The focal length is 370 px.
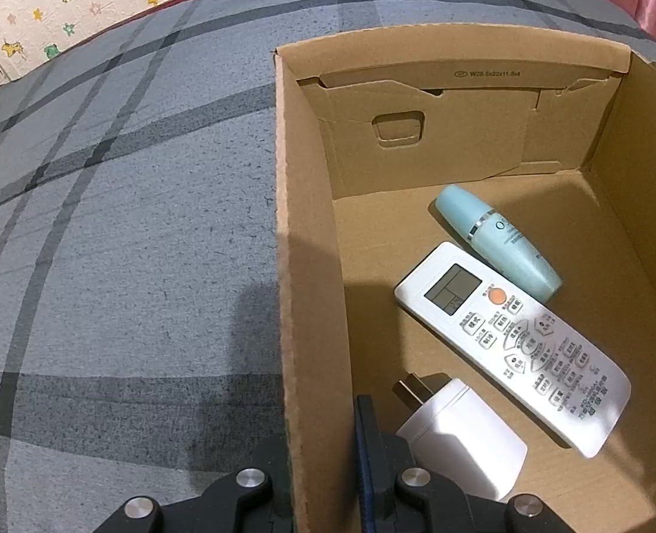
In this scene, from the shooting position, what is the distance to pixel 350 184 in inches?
9.19

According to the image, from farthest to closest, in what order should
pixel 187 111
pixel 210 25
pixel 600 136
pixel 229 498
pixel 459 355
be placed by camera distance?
pixel 210 25, pixel 187 111, pixel 600 136, pixel 459 355, pixel 229 498

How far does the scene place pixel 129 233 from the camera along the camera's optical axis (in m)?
0.264

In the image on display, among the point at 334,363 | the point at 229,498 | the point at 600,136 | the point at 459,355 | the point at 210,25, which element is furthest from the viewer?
the point at 210,25

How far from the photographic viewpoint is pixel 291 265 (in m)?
0.092

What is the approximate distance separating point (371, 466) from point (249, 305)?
0.147 metres

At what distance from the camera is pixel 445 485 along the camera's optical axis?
0.229 feet

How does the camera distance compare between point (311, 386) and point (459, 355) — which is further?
point (459, 355)

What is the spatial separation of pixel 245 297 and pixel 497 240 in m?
0.148

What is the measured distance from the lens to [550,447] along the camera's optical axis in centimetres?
14.1

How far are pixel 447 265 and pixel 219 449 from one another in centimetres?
15.5

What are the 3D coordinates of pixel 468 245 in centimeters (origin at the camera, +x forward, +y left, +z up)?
(20.9, -8.4, 1.4)

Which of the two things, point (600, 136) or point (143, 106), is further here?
point (143, 106)

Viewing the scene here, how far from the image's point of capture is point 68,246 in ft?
0.890

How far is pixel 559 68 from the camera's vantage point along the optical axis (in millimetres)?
157

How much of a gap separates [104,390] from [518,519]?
0.231 m

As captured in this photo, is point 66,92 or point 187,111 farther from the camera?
point 66,92

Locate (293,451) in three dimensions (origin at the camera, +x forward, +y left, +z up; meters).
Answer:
(0.067, 0.007, -0.037)

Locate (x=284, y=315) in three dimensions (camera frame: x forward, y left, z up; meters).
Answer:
(0.083, 0.010, -0.011)

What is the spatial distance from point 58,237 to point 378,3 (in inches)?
20.62

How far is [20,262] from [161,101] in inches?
9.54

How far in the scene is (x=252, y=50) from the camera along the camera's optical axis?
40.5 centimetres

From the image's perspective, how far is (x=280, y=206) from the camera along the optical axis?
0.333ft
